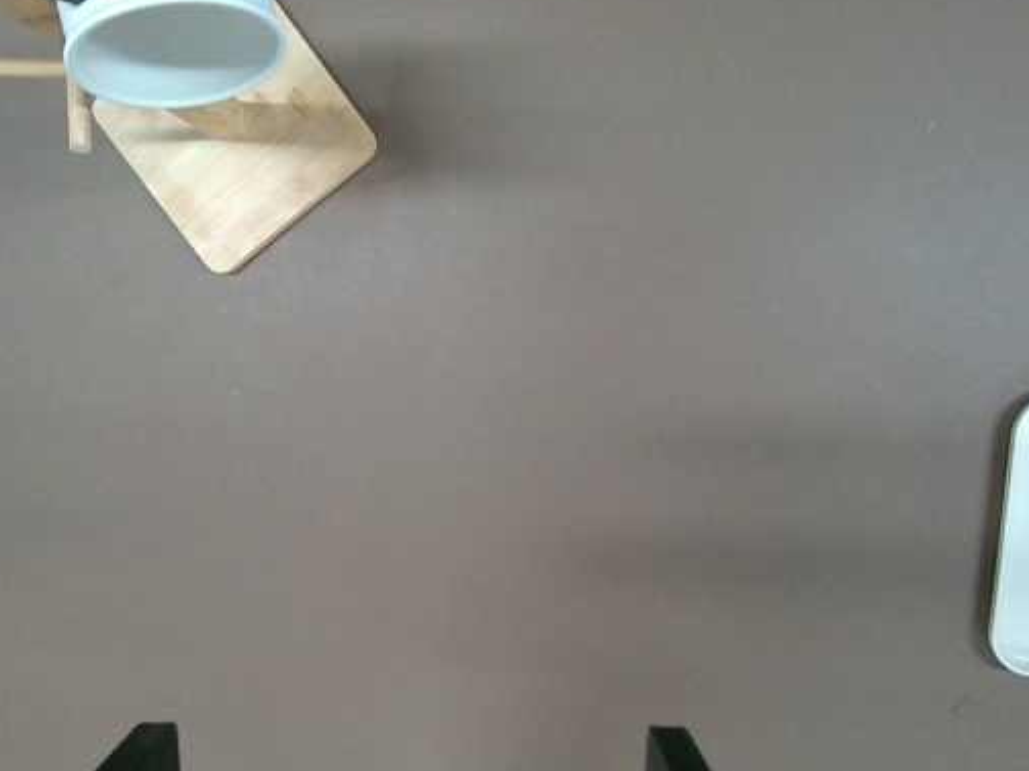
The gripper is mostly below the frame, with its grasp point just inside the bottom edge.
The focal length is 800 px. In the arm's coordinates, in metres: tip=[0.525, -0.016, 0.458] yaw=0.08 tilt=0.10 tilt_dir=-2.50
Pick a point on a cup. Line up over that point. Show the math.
Cup: at (125, 52)
Spot straight below the gripper: (501, 463)
Error right in the picture ≈ -0.148 m
Error up in the picture ≈ 0.217 m
Picture right, in the arm's axes = (cos(yaw), sin(yaw)) = (cos(0.08), sin(0.08)) = (0.997, 0.080)
Picture up, in the arm's axes = (-sin(yaw), cos(yaw)) = (-0.080, 0.997)
Move = error right × picture right + error up × picture up = -0.148 × (0.997, 0.080) + 0.217 × (-0.080, 0.997) = (-0.165, 0.205) m
Goal = tip + move = (0.525, -0.016) + (-0.165, 0.205) = (0.360, 0.189) m
Distance to move = √((-0.165)² + 0.205²) = 0.263 m
Lined up before moving (within 0.02 m)? 0.263 ≥ 0.02, so no
